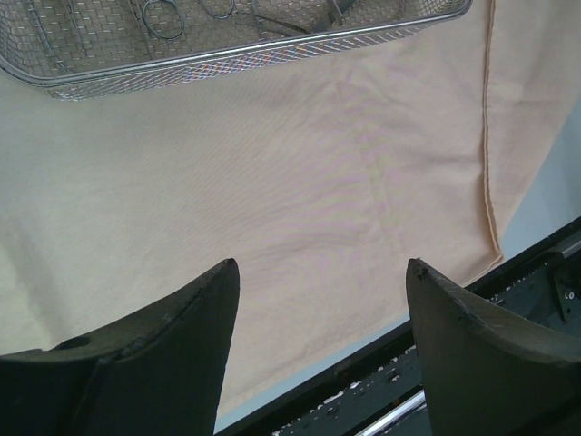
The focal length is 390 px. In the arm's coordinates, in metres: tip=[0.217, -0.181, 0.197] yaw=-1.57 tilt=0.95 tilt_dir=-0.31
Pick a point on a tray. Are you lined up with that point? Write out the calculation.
Tray: at (87, 49)
Where the gripper would land if it went straight down: (234, 241)
Gap right in the picture ≈ -0.105 m
Gap up in the picture ≈ 0.139 m
Picture right, in the arm's axes = (cos(yaw), sin(yaw)) = (cos(-1.57), sin(-1.57)) = (0.001, -1.000)
Picture up, in the arm's axes = (-sin(yaw), cos(yaw)) = (1.000, 0.001)
Move = gap right × picture right + gap up × picture up = -0.105 × (0.001, -1.000) + 0.139 × (1.000, 0.001) = (0.139, 0.105) m
Goal = tip + move = (0.217, -0.181) + (0.139, 0.105) = (0.356, -0.076) m
Length of the move = √(0.139² + 0.105²) = 0.174 m
Lined up (within 0.02 m)? 0.174 ≥ 0.02, so no
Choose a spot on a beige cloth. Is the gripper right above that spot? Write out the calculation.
Beige cloth: at (299, 167)
Where the gripper would land if it went straight down: (234, 241)
Gap right in the picture ≈ 0.055 m
Gap up in the picture ≈ 0.063 m
Picture right, in the arm's axes = (cos(yaw), sin(yaw)) = (cos(-1.57), sin(-1.57)) = (0.001, -1.000)
Picture up, in the arm's axes = (-sin(yaw), cos(yaw)) = (1.000, 0.001)
Move = gap right × picture right + gap up × picture up = 0.055 × (0.001, -1.000) + 0.063 × (1.000, 0.001) = (0.063, -0.055) m
Goal = tip + move = (0.217, -0.181) + (0.063, -0.055) = (0.280, -0.236) m
Length of the move = √(0.063² + (-0.055)²) = 0.084 m
Lined up (within 0.02 m)? 0.084 ≥ 0.02, so no
